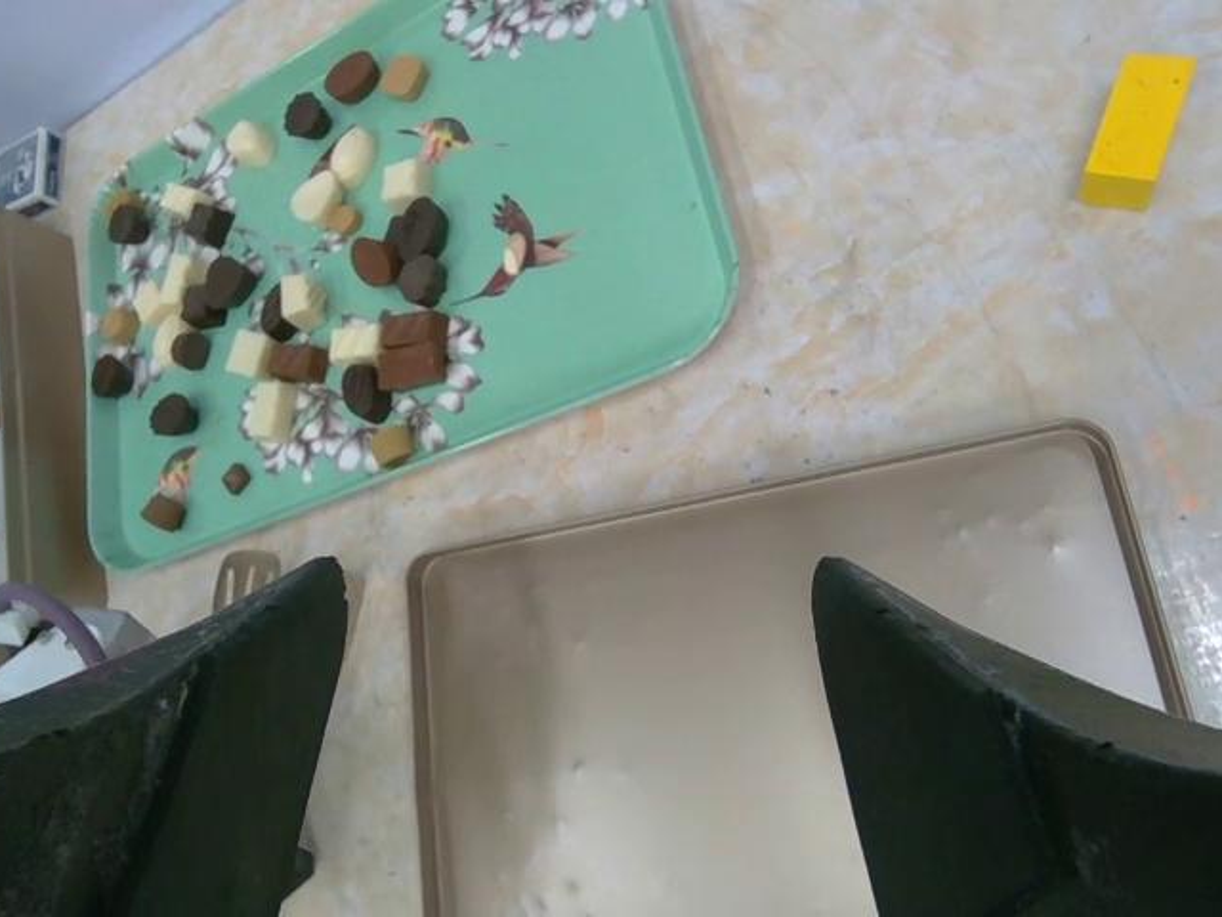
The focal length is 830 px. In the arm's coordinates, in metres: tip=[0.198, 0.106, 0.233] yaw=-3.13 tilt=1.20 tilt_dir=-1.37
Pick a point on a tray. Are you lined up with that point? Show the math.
Tray: at (575, 113)
Where the gripper would land if lowered straight down: (830, 649)
Error right in the picture ≈ -0.110 m
Error up in the picture ≈ 0.288 m
Picture right, in the arm's axes = (cos(yaw), sin(yaw)) = (cos(-3.13), sin(-3.13)) = (-1.000, -0.012)
Picture up, in the arm's axes = (-sin(yaw), cos(yaw)) = (0.012, -1.000)
Move = error right × picture right + error up × picture up = -0.110 × (-1.000, -0.012) + 0.288 × (0.012, -1.000) = (0.113, -0.287) m
Goal = tip + move = (0.198, 0.106) + (0.113, -0.287) = (0.311, -0.181) m
Distance to move = √(0.113² + (-0.287)²) = 0.308 m
Lined up (within 0.02 m)? 0.308 ≥ 0.02, so no
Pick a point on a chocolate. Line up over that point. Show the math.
Chocolate: at (367, 402)
Where the gripper would land if lowered straight down: (830, 649)
Error right in the picture ≈ -0.233 m
Error up in the picture ≈ 0.139 m
Picture right, in the arm's axes = (cos(yaw), sin(yaw)) = (cos(-3.13), sin(-3.13)) = (-1.000, -0.012)
Picture up, in the arm's axes = (-sin(yaw), cos(yaw)) = (0.012, -1.000)
Move = error right × picture right + error up × picture up = -0.233 × (-1.000, -0.012) + 0.139 × (0.012, -1.000) = (0.235, -0.136) m
Goal = tip + move = (0.198, 0.106) + (0.235, -0.136) = (0.433, -0.030) m
Distance to move = √(0.235² + (-0.136)²) = 0.272 m
Already lined up (within 0.02 m)? 0.272 ≥ 0.02, so no
